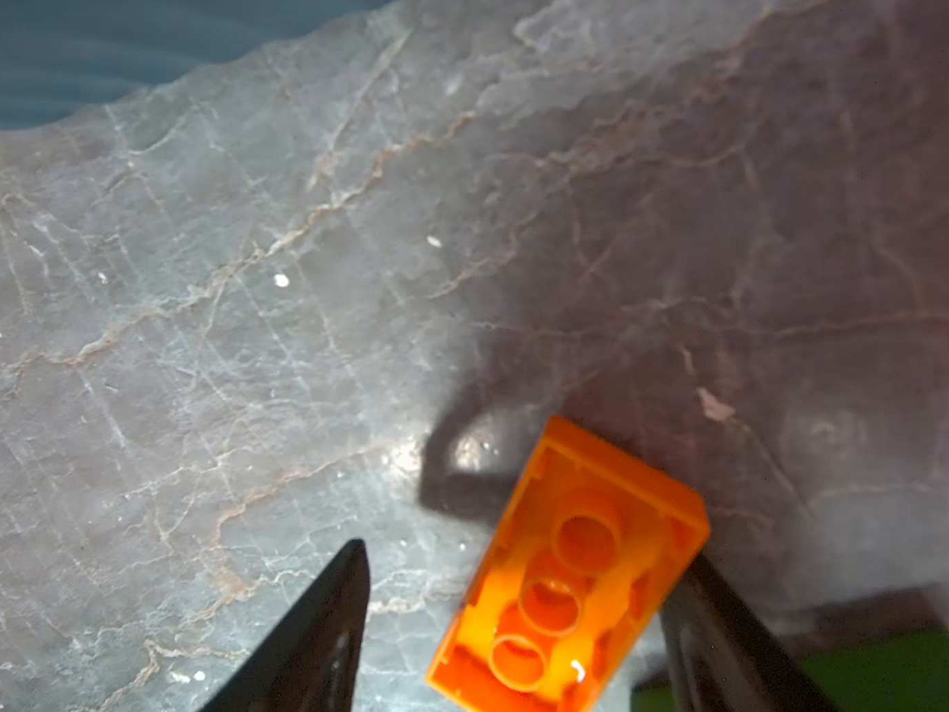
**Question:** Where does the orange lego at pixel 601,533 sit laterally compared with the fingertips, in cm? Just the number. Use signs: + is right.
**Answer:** 1.6

